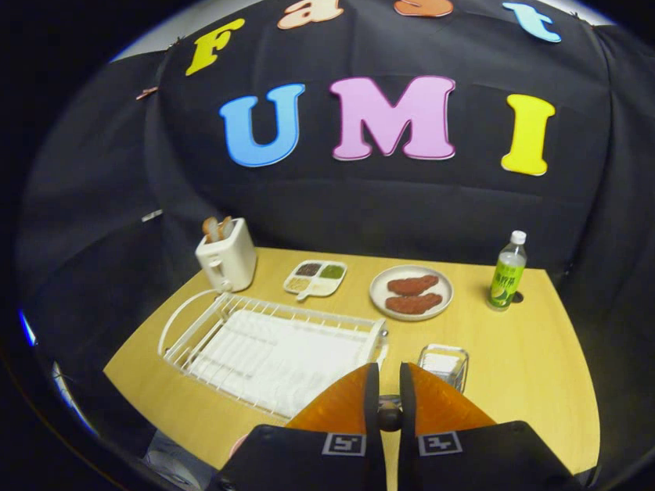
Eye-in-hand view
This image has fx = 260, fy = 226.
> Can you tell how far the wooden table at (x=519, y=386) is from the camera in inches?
about 10.7 inches
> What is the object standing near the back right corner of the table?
It is a clear plastic bottle with a green label and a white cap.
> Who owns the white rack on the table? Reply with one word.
Unknown
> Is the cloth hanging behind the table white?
No, the cloth behind the table is black.
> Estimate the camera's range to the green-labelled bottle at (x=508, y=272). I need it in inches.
about 15.9 inches
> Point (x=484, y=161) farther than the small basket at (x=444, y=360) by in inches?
about 10.9 inches
